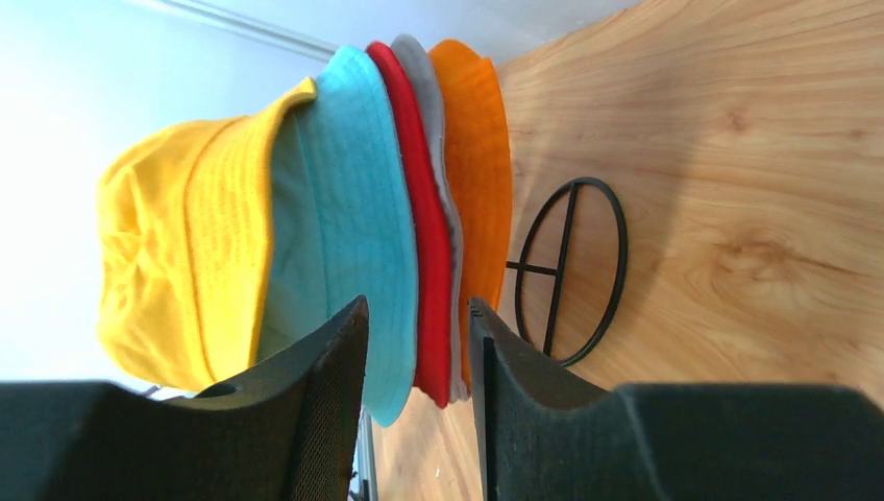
In gripper-forward terms, how far away is the teal hat at <345, 249> from the tips? Use a full sentence.
=> To be level with the teal hat at <345, 249>, the gripper must still advance 5.9 cm.
What's the approach distance from the fingertips to the orange hat at <476, 136>? Use a full sentence.
=> In the gripper's forward direction, the gap from the tips to the orange hat at <476, 136> measures 10.4 cm.
Is the pointing axis of your fingers within 1 cm of the orange hat at <476, 136>? Write 1 for yes and 0 for no.
=> 0
Quick one: lateral offset from the jaws to the yellow hat at <186, 219>? Use a full sentence.
=> Laterally, the yellow hat at <186, 219> lies away from the gripper tips by 11.3 cm to the left.
How far to the side of the end effector does the teal hat at <345, 249> lie? Use a full sentence.
=> Seen from the wrist camera, the teal hat at <345, 249> is offset from the fingertips by 3.9 cm to the left.
How much farther forward along the gripper's pointing direction is the yellow hat at <186, 219> than the fingertips? Use a full sentence.
=> The remaining forward travel before the fingers are even with the yellow hat at <186, 219> is 6.5 cm.
